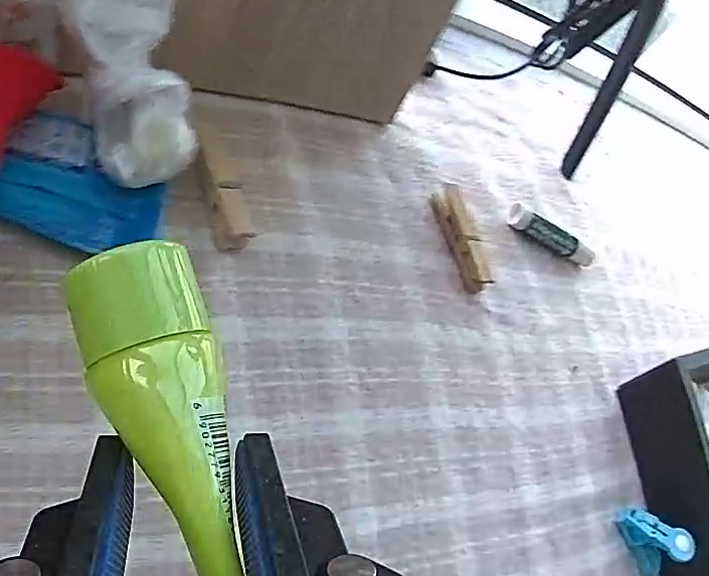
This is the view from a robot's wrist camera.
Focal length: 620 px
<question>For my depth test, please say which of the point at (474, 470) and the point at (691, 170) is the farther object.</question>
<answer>the point at (691, 170)</answer>
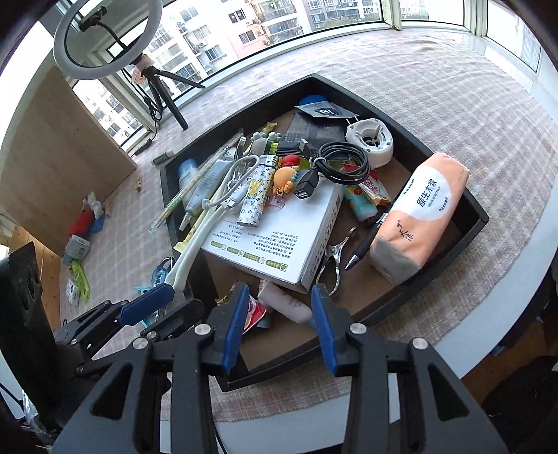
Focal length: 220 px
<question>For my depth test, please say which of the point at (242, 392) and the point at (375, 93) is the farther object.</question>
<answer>the point at (375, 93)</answer>
